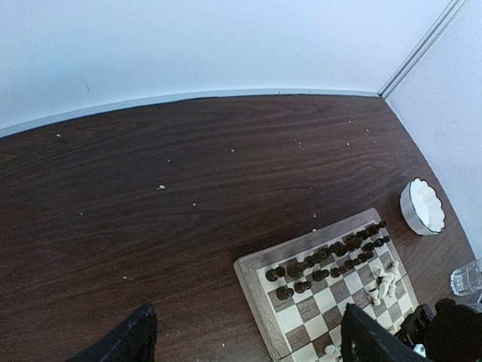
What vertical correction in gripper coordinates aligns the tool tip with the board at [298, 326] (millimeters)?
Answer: Down: 199 mm
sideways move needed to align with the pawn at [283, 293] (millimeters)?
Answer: Right: 42 mm
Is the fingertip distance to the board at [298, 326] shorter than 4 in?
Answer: No
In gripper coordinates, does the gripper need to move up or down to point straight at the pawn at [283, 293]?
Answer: Down
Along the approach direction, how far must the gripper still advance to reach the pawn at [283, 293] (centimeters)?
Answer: 15.7 cm
